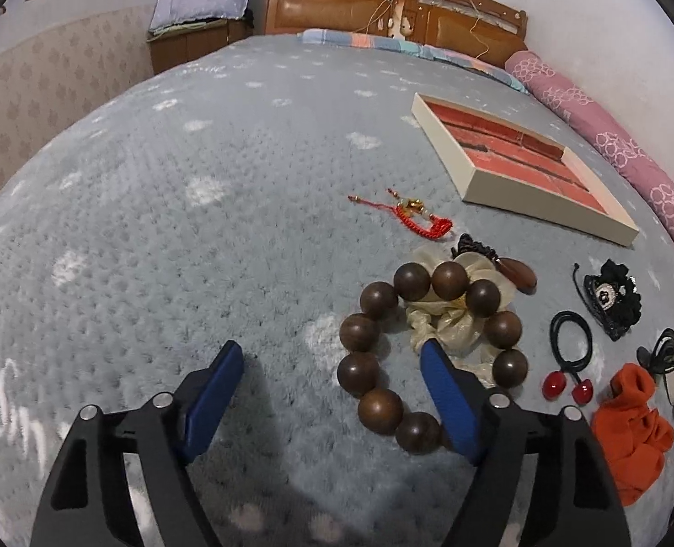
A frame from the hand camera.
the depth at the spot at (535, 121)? The camera depth at the spot at (535, 121) is 0.590 metres.
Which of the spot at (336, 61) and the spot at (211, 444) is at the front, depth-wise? Between the spot at (336, 61) and the spot at (211, 444), the one closer to the camera is the spot at (211, 444).
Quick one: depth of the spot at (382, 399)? From the lens, the spot at (382, 399) is about 0.107 metres away.
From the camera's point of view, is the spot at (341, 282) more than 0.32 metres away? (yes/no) No
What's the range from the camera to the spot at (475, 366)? The estimated depth of the spot at (475, 366) from the camera is 0.125 metres.
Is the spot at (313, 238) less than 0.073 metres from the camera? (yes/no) No
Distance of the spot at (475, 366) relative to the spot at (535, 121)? The spot at (535, 121) and the spot at (475, 366) are 0.854 metres apart.
